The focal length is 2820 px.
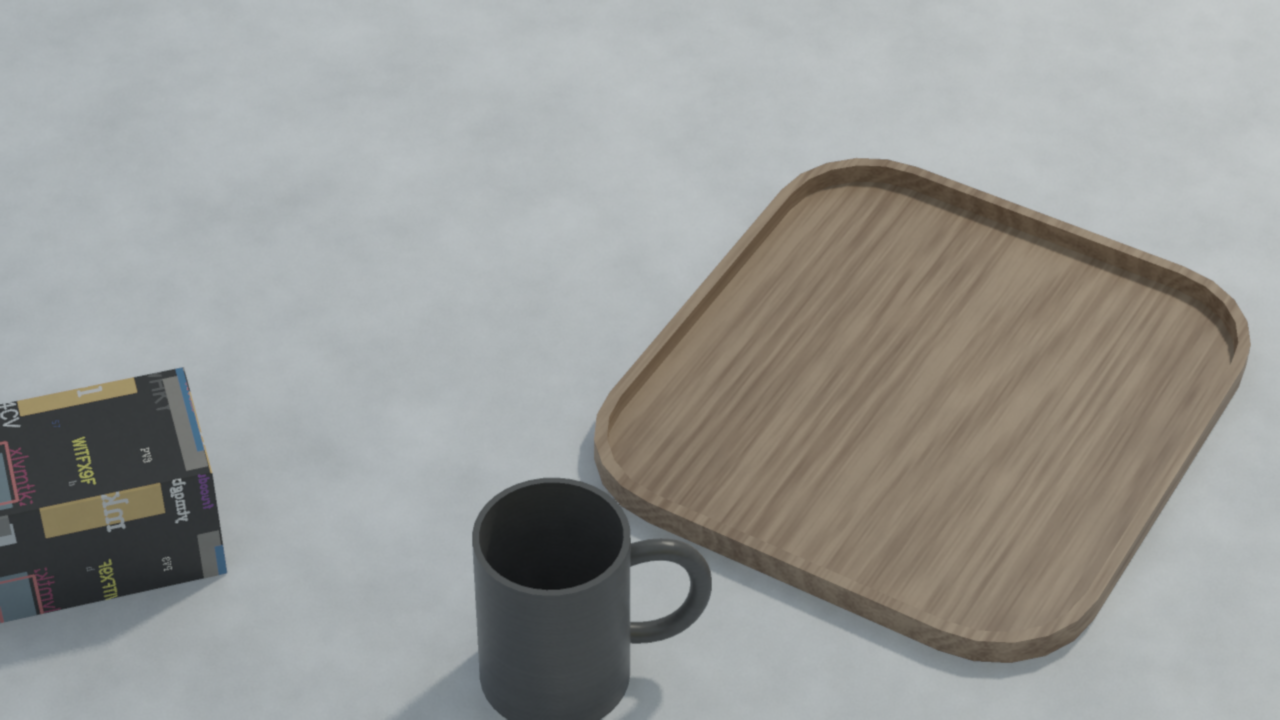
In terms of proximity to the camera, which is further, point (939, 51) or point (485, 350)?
point (939, 51)

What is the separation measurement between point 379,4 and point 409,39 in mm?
38

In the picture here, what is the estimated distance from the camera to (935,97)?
1.571m

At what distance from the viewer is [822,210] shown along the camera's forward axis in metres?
1.498

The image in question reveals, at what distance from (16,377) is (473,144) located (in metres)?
0.286

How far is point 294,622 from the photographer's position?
129.7 centimetres

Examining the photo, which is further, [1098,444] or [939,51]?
[939,51]

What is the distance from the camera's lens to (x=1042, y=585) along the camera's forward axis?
1311 mm

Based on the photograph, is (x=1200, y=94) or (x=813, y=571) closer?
(x=813, y=571)

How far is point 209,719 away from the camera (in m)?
1.256

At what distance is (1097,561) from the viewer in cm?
132.1

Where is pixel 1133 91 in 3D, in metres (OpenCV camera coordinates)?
(0.276, -0.150, 1.576)

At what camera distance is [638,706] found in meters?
1.263

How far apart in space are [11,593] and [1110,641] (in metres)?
0.502

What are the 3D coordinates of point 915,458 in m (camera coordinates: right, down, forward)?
(0.134, 0.048, 1.369)

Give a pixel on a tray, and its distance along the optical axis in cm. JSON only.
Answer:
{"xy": [926, 407], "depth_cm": 139.3}

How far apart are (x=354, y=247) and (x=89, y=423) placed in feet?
0.763

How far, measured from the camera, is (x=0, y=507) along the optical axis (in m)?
1.253
